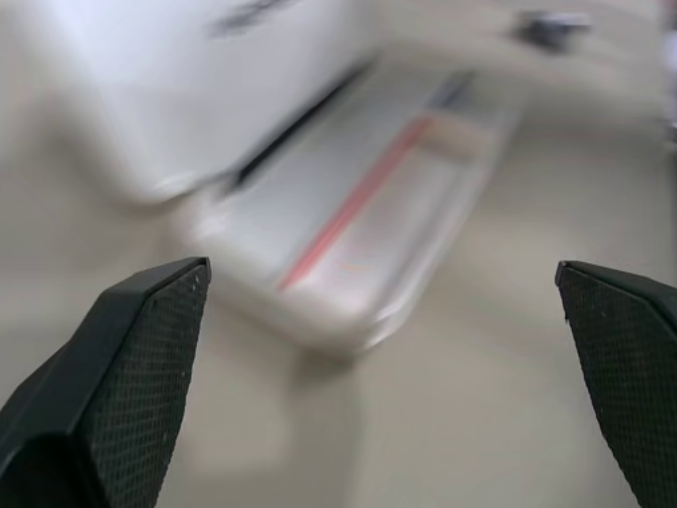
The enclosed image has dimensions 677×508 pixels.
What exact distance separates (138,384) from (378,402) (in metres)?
0.108

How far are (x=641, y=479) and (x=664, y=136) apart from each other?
0.286 metres

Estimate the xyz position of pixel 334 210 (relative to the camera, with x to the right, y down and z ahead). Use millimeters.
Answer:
(-1, -17, 206)

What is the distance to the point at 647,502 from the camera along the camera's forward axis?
7.2 centimetres

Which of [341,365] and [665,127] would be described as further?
[665,127]

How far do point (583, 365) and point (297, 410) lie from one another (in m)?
0.093

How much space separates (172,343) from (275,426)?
0.084 m

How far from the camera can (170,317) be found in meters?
0.083

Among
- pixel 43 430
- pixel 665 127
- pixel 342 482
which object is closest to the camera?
pixel 43 430

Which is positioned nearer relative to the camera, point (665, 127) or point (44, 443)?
point (44, 443)

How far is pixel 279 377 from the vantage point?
0.551 feet

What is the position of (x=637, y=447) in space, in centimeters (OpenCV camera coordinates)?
(4.4, 2.8, 7.5)

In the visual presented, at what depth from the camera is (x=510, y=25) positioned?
361mm

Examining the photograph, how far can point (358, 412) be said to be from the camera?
0.539 feet

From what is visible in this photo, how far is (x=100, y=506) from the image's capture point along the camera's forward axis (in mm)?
61

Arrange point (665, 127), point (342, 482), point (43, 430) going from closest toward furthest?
1. point (43, 430)
2. point (342, 482)
3. point (665, 127)

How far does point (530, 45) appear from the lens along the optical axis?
34.7 cm

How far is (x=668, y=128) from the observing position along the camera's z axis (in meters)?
0.306

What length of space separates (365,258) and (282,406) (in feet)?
0.199

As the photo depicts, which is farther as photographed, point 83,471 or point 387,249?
point 387,249

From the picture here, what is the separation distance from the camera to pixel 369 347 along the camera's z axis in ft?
0.576

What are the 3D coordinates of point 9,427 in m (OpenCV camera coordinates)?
(-0.035, 0.019, 0.057)
